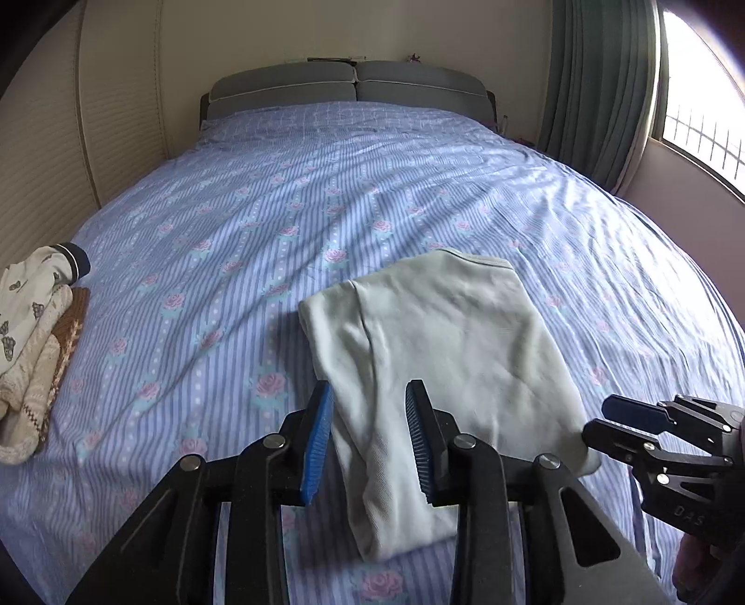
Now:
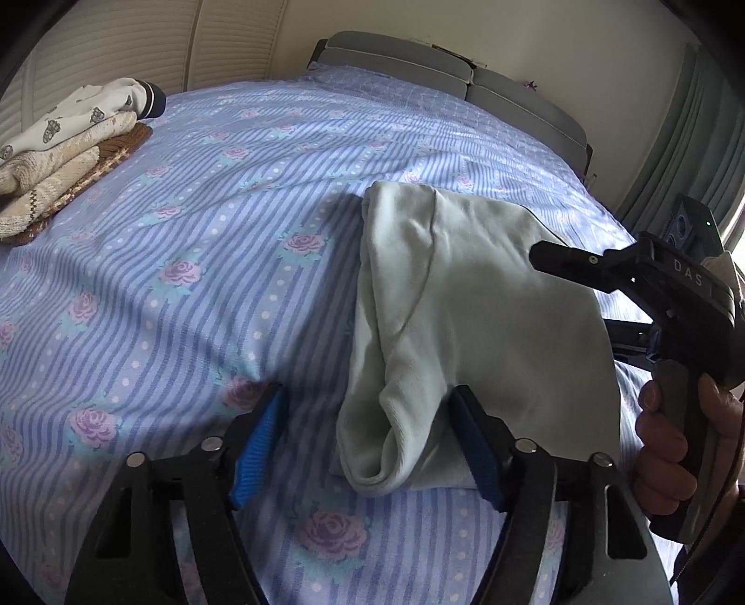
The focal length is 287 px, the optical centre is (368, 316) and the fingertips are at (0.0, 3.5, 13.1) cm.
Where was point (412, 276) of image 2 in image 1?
[363, 388]
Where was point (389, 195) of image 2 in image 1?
[319, 310]
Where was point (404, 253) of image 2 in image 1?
[351, 366]
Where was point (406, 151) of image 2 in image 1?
[317, 220]
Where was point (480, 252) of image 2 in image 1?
[414, 330]
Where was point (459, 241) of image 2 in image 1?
[393, 325]
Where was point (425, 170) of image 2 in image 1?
[341, 236]
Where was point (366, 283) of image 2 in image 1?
[332, 408]
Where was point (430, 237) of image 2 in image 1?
[365, 336]
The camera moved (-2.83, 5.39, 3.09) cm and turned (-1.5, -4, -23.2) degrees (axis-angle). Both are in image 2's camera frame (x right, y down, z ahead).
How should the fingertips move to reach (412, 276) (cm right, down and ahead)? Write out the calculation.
In image 1: (363, 388)
Lens distortion: small
Without the rotation = (363, 388) rotated by (1.5, 4, 23.2) degrees = (356, 376)
Disparity in y = 376 - 276 = 100 px
Pixels from centre = 376 - 316 = 60 px
Depth = (focal length * move down - pixels from centre * move ahead) / disparity = (287 * 5.39 - 60 * 3.09) / 100 = (1546.93 - 185.4) / 100 = 1361.53 / 100 = 13.6 cm
Right of the camera = (x - centre x) * depth / focal length = (412 - 368) * 13.6 / 287 = 2.1 cm
Down from the camera = (y - centre y) * depth / focal length = (276 - 316) * 13.6 / 287 = -1.9 cm
From the fingertips = (right, down, depth) - fingertips = (2.1, -1.9, 13.6) - (0.0, 3.5, 13.1) = (2.1, -5.4, 0.5) cm
Between the fingers? no
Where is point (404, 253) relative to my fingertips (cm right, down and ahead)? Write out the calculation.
In image 1: (351, 366)
Lens distortion: small
Without the rotation = (351, 366) rotated by (1.5, 4, 23.2) degrees = (354, 352)
Disparity in y = 352 - 253 = 99 px
Pixels from centre = 352 - 316 = 36 px
Depth = (focal length * move down - pixels from centre * move ahead) / disparity = (287 * 5.39 - 36 * 3.09) / 99 = (1546.93 - 111.24) / 99 = 1435.69 / 99 = 14.5 cm
Right of the camera = (x - centre x) * depth / focal length = (404 - 368) * 14.5 / 287 = 1.8 cm
Down from the camera = (y - centre y) * depth / focal length = (253 - 316) * 14.5 / 287 = -3.2 cm
From the fingertips = (right, down, depth) - fingertips = (1.8, -3.2, 14.5) - (0.0, 3.5, 13.1) = (1.8, -6.7, 1.4) cm
Between the fingers? no
